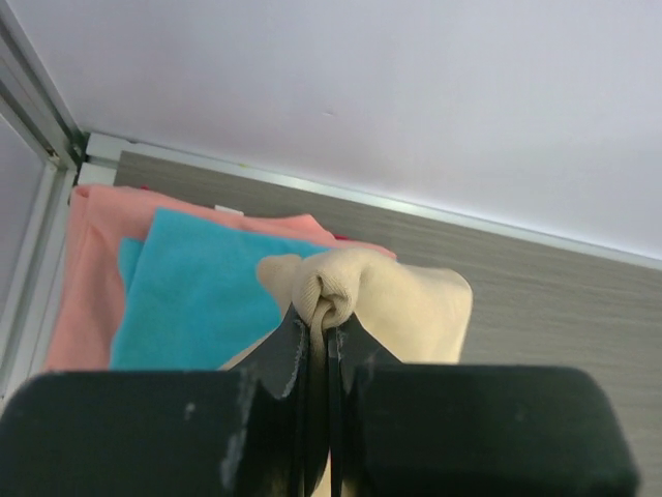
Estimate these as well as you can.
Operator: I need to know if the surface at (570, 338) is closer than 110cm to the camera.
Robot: Yes
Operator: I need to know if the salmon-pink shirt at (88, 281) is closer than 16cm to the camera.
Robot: No
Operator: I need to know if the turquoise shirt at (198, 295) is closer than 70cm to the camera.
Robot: Yes
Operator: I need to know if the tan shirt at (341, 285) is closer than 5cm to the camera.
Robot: No
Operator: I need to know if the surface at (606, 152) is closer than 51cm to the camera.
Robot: Yes
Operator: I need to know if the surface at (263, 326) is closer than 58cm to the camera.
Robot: Yes
